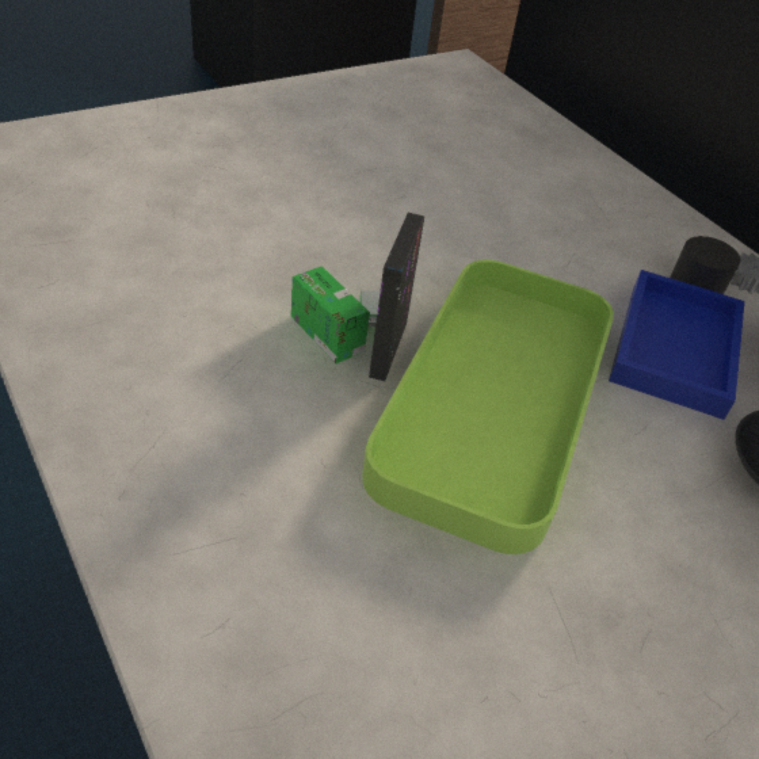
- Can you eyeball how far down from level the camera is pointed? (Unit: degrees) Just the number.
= 45
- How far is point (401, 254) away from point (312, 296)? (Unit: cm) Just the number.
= 10.5
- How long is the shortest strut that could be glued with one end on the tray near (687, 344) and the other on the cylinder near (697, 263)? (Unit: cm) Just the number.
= 0.6
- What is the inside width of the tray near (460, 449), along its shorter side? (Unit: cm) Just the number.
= 14.1
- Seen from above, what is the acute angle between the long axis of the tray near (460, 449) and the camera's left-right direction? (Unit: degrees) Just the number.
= 68
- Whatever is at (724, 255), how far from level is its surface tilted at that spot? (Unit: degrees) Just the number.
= 0
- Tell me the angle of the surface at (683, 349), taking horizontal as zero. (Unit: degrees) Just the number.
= 0
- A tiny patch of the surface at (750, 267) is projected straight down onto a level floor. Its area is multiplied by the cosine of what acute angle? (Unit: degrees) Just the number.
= 1
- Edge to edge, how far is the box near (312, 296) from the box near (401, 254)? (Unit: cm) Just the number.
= 1.2
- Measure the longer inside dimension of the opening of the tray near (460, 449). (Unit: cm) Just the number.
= 29.4
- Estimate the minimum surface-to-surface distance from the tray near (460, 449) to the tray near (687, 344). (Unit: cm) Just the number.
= 1.4
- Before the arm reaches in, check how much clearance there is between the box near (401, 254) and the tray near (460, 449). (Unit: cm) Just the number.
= 2.0
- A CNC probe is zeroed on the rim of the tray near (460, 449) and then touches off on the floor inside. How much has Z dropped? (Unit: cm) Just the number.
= 2.9
